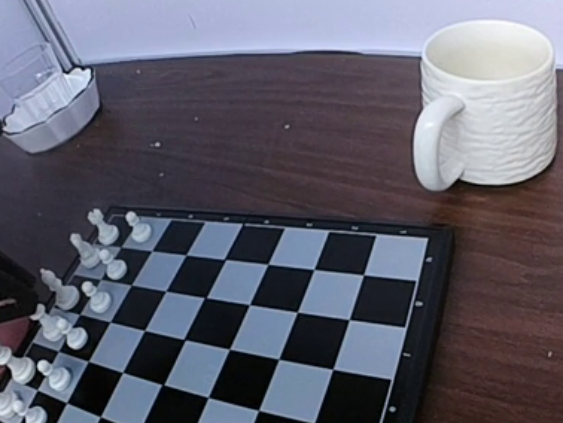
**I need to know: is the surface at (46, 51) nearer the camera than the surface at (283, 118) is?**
no

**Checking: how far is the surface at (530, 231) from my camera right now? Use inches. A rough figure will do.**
12

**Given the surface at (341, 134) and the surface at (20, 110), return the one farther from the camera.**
surface at (20, 110)

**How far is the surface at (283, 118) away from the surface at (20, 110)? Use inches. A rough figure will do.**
15

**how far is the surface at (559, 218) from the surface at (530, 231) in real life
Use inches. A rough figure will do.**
1

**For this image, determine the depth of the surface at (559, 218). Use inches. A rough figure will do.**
12

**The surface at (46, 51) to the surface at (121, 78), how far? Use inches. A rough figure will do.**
9

